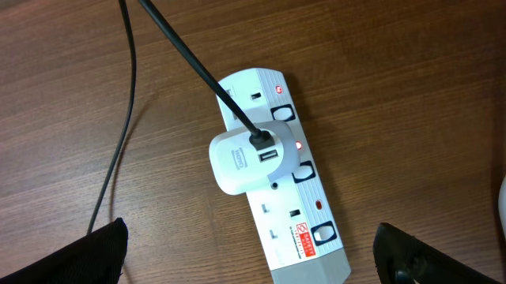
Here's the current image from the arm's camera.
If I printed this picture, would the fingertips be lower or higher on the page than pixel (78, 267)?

higher

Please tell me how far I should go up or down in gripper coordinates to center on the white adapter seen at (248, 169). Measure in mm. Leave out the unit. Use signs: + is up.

-29

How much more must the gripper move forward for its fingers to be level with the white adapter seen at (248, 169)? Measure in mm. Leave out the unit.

96

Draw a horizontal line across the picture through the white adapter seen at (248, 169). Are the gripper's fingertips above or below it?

below

